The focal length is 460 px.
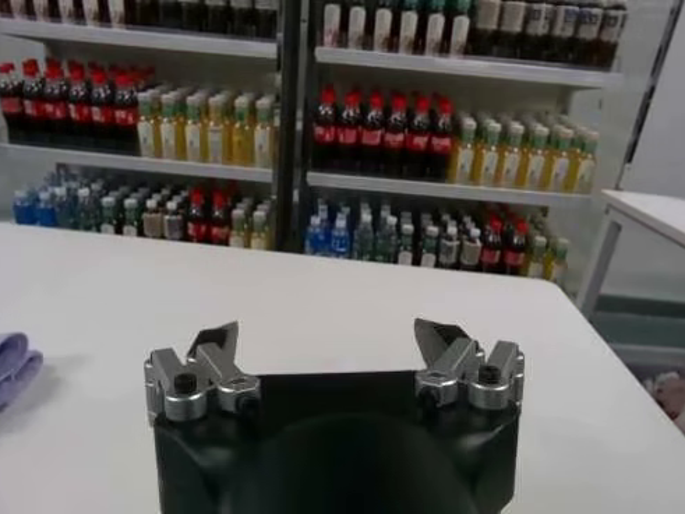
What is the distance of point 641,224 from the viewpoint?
1110 millimetres

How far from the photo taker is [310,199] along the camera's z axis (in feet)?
4.94

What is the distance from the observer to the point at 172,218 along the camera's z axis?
4.885 ft

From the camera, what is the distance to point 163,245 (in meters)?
0.67

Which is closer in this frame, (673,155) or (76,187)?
(76,187)

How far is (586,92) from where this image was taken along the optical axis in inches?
61.62

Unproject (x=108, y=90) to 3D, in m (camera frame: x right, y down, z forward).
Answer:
(-0.713, -0.506, 1.396)

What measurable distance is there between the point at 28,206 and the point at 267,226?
31.08 inches

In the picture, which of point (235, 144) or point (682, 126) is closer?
point (235, 144)

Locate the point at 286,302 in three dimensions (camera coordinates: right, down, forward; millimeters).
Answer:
(-68, 55, 558)

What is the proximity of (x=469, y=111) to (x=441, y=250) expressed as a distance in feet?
1.75

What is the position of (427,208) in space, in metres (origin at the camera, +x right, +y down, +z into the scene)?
(0.308, -0.174, 1.685)

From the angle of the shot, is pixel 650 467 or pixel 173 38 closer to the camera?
pixel 650 467

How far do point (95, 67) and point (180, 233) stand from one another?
0.61 meters

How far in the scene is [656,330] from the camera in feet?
7.04

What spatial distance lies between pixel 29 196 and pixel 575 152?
1753 mm

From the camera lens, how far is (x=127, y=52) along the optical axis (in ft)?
5.25

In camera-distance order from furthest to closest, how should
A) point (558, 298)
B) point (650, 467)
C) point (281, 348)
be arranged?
point (558, 298)
point (281, 348)
point (650, 467)

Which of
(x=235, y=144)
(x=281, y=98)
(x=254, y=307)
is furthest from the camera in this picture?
(x=235, y=144)

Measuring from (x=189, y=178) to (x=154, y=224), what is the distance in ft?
0.87

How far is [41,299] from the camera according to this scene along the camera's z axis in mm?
514

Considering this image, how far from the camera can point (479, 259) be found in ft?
5.00

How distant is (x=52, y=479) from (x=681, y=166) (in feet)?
7.87
